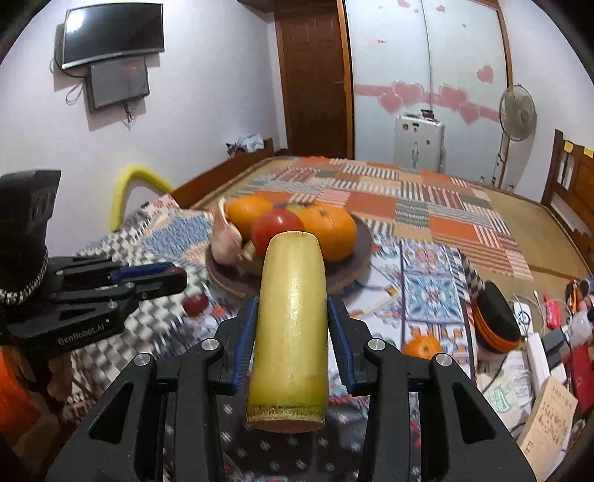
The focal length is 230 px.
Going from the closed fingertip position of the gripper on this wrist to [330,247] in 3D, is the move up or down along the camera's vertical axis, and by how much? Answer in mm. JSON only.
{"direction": "up", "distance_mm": 36}

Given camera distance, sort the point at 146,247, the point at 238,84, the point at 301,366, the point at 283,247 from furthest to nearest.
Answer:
the point at 238,84, the point at 146,247, the point at 283,247, the point at 301,366

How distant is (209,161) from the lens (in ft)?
5.72

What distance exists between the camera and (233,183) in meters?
1.08

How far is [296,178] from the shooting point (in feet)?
3.44

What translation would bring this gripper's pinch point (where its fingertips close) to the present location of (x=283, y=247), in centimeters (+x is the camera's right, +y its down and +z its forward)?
(-0.5, -3.6, 0.4)

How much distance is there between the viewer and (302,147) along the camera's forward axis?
2.76 m

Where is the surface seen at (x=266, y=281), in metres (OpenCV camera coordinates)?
(-0.013, 0.019, 0.122)

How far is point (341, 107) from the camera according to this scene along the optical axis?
223.5cm

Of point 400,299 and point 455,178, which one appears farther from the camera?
point 455,178

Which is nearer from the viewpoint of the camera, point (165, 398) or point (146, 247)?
point (165, 398)

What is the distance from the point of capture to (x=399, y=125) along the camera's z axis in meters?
1.37

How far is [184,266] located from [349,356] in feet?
0.86

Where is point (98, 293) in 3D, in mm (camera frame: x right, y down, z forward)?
(-122, 30, 106)

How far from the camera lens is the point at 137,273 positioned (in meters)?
0.15

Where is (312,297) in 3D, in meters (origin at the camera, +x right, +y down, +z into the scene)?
(0.011, 0.025, 0.111)

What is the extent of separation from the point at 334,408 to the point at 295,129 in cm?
297.2

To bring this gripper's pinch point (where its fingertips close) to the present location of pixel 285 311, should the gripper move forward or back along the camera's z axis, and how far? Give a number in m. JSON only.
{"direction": "back", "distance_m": 0.025}

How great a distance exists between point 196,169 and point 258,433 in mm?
1816

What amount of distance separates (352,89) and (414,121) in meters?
0.67

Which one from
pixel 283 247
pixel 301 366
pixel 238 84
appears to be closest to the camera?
pixel 301 366

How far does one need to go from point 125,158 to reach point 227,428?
4.784 ft

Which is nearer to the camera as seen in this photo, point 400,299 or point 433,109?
point 400,299

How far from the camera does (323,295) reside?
0.12 m

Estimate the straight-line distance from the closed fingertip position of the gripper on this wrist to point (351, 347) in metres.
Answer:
0.06

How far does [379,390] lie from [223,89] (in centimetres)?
223.5

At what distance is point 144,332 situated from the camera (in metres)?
0.19
